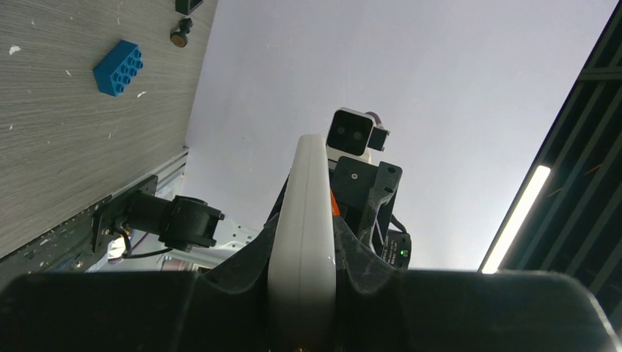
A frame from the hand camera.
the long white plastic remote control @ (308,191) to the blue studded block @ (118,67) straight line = 35.8 cm
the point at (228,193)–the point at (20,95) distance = 60.4 cm
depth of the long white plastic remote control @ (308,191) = 10.3 cm
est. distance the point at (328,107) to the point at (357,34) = 18.6 cm
